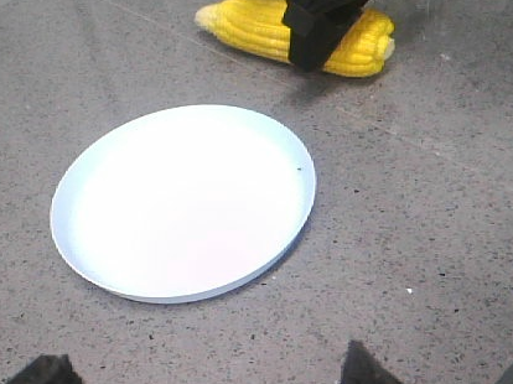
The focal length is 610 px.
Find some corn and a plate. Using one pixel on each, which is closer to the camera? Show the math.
Corn: at (247, 22), depth ≈ 52.2 cm
Plate: at (191, 197), depth ≈ 43.1 cm
Compare the depths: 43.1 < 52.2
Closer: plate
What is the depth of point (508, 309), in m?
0.339
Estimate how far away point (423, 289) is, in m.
0.355
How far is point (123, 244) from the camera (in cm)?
41.1
